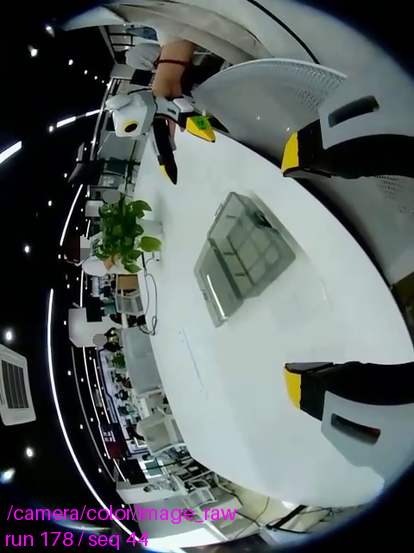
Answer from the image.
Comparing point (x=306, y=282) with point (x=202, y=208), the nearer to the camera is point (x=306, y=282).
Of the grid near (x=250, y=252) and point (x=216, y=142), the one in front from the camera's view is the grid near (x=250, y=252).
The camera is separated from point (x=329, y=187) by 19.3cm.
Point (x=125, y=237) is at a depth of 70.3cm.
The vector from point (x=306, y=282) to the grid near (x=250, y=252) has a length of 12.8cm.
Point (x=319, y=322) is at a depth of 21.4cm.
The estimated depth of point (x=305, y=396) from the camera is 6.8cm.
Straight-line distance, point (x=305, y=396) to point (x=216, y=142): 56.0cm.
